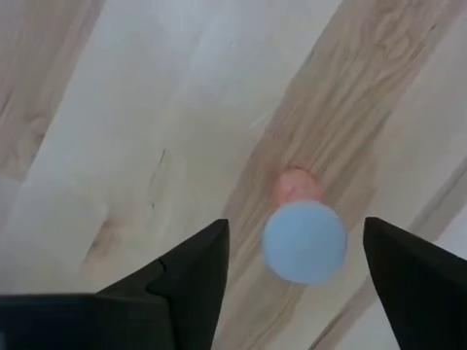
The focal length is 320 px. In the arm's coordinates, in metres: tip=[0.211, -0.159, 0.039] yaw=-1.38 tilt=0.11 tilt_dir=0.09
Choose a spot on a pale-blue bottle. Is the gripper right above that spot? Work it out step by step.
Pale-blue bottle: pixel (305, 241)
Going straight down, the gripper lands at: (296, 233)
Gap right in the image ~ 0.002 m
Gap up in the image ~ 0.003 m
Image right, in the arm's axes = (cos(yaw), sin(yaw)) = (cos(-1.38), sin(-1.38)) = (0.190, -0.982)
Image up, in the arm's axes = (-sin(yaw), cos(yaw)) = (0.982, 0.190)
Move = gap right * image right + gap up * image up = 0.002 * (0.190, -0.982) + 0.003 * (0.982, 0.190) = (0.003, -0.001) m
Goal = tip + move = (0.211, -0.159) + (0.003, -0.001) = (0.214, -0.160) m
Distance to move = sqrt(0.003**2 + (-0.001)**2) = 0.003 m
Lined up (within 0.02 m)? 0.003 < 0.02, so yes
